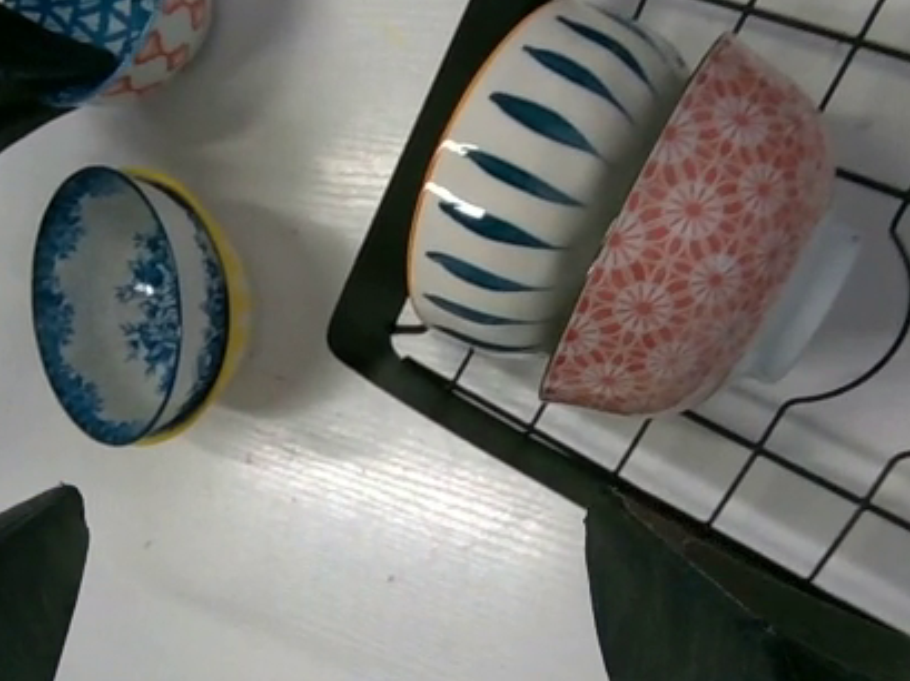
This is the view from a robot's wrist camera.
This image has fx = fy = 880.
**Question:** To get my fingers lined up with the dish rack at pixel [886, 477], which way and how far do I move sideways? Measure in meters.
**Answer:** 0.179 meters right to line up with the dish rack at pixel [886, 477].

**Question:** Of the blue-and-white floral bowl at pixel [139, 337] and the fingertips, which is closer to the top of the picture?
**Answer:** The blue-and-white floral bowl at pixel [139, 337] is nearer the top of the picture than the fingertips.

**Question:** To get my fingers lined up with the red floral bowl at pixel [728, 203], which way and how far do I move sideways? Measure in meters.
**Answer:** 0.091 meters right to line up with the red floral bowl at pixel [728, 203].

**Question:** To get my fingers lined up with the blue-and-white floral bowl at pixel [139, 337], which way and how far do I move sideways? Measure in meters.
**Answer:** 0.105 meters left to line up with the blue-and-white floral bowl at pixel [139, 337].

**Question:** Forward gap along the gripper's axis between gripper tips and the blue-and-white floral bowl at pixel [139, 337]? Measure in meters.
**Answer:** 0.214 meters ahead.

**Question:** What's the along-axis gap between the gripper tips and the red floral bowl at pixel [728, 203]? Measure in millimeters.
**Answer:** 87 millimeters from the fingertips.

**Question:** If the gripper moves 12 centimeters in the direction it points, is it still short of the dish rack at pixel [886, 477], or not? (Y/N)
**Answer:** N

